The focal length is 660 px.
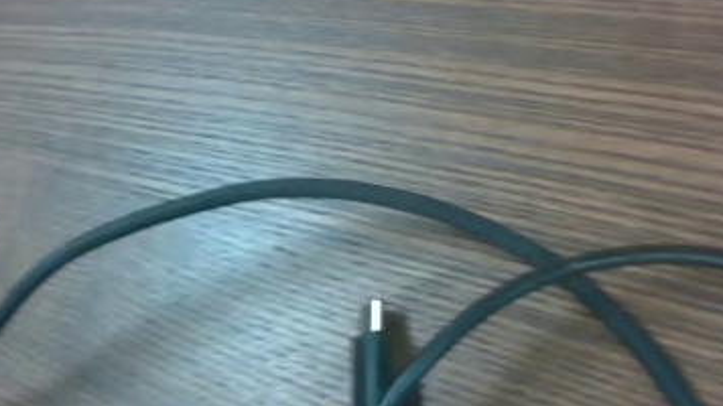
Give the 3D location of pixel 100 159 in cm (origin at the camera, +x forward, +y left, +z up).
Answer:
(18.3, 7.4, 1.2)

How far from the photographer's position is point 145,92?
186mm

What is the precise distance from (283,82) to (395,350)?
2.95 inches

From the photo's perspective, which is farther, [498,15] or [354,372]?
[498,15]

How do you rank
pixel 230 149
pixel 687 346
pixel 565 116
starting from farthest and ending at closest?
pixel 230 149 > pixel 565 116 > pixel 687 346

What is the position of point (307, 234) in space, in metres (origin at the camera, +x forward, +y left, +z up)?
(0.152, 0.013, -0.007)

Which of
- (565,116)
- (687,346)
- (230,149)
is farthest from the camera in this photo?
(230,149)

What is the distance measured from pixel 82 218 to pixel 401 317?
0.097 m

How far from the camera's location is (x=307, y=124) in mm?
162

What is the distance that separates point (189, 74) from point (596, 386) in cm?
12.9

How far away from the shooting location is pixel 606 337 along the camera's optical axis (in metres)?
0.123

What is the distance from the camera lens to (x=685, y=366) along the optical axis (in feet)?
0.383

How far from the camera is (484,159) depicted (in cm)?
14.3

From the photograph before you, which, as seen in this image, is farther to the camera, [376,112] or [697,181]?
[376,112]

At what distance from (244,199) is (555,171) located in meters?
0.072

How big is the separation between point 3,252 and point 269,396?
9.9 centimetres

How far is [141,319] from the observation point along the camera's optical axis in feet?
0.524

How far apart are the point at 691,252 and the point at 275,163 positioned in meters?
0.092

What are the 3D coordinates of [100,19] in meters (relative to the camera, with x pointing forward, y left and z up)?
(0.204, 0.082, 0.057)

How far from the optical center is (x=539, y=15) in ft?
0.493

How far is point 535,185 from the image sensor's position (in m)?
0.137

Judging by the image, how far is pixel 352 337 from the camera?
139 millimetres

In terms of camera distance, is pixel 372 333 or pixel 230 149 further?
pixel 230 149
